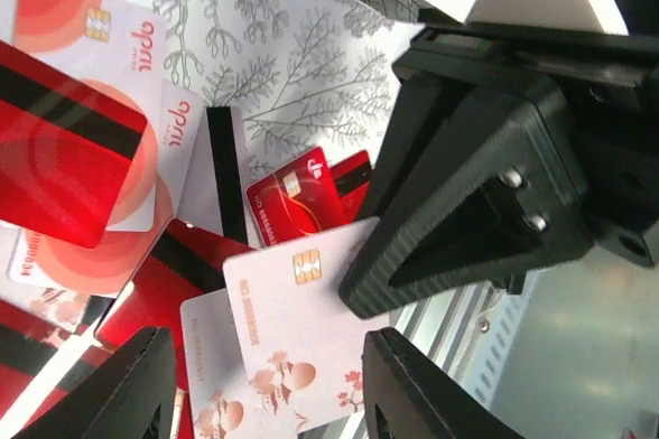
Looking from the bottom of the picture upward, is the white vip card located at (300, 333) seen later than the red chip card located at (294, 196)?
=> No
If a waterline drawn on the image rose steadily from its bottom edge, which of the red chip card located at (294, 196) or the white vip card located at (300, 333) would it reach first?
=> The white vip card
